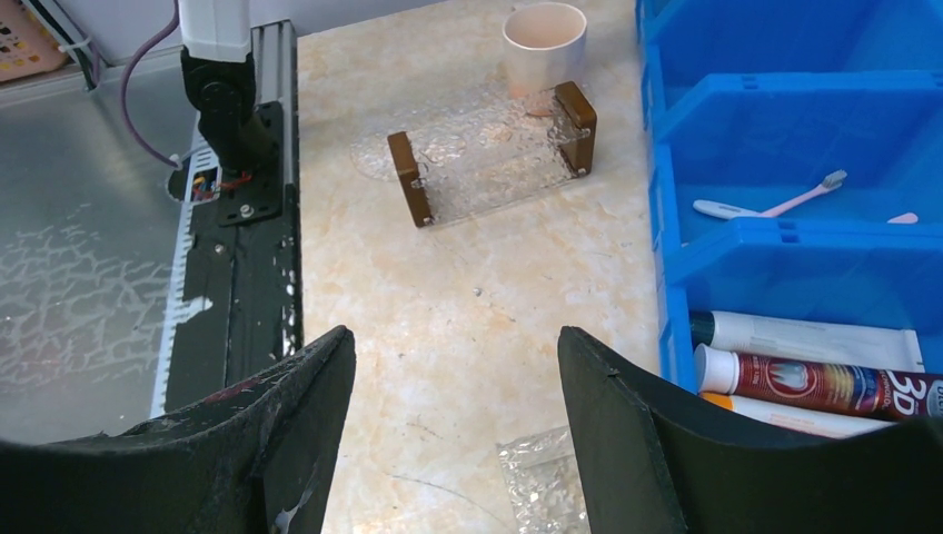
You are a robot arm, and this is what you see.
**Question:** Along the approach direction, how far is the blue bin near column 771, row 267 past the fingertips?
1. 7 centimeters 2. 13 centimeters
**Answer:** 2

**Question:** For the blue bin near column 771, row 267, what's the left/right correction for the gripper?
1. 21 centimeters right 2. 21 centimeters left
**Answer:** 1

